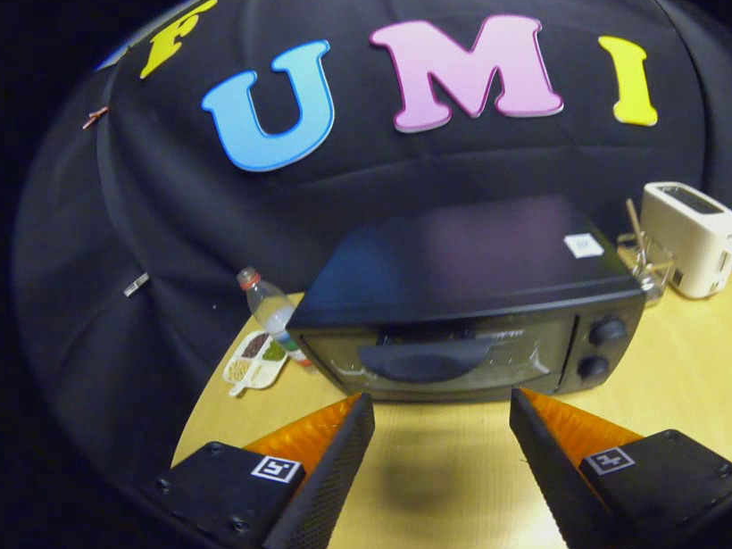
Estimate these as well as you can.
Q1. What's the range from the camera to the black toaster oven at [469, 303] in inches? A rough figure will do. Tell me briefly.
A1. Maybe 8 in.

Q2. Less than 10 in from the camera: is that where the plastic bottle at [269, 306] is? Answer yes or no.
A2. no

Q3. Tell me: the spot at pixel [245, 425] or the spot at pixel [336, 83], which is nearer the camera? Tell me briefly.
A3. The spot at pixel [245, 425], by the look of it.

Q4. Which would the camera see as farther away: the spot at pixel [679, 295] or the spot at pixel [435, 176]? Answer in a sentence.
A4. That would be the spot at pixel [435, 176].

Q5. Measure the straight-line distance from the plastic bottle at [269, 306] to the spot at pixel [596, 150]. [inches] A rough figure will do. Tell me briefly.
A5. Just about 32 in.

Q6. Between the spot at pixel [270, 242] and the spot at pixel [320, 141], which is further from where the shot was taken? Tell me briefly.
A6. The spot at pixel [270, 242], I'd say.

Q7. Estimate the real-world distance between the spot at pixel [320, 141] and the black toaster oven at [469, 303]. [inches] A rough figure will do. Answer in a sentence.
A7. My estimate is 23 in.

